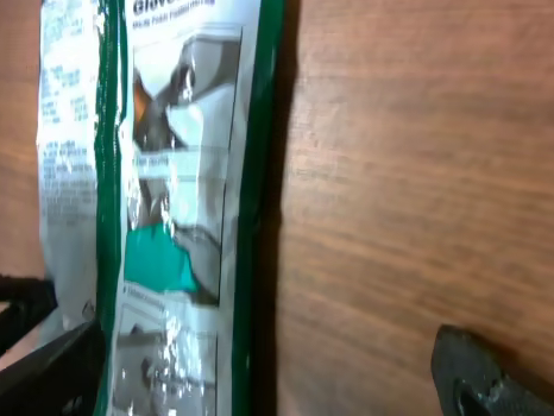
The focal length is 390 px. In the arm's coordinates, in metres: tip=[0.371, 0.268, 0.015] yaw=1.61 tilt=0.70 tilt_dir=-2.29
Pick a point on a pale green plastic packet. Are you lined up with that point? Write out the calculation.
Pale green plastic packet: pixel (191, 39)
Where the gripper would land if lowered straight down: (314, 317)
Gap right in the picture: about -0.037 m
Gap up in the picture: about 0.089 m
Picture right, in the arm's axes = (cos(yaw), sin(yaw)) = (cos(1.61), sin(1.61)) = (-0.039, 0.999)
Picture up, in the arm's axes = (-sin(yaw), cos(yaw)) = (-0.999, -0.039)
Move = gap right * picture right + gap up * picture up = -0.037 * (-0.039, 0.999) + 0.089 * (-0.999, -0.039) = (-0.087, -0.040) m
Target = tip + move = (0.371, 0.268) + (-0.087, -0.040) = (0.284, 0.228) m
Distance to move = sqrt((-0.087)^2 + (-0.040)^2) = 0.096 m
Lined up (within 0.02 m)? 0.096 >= 0.02, so no
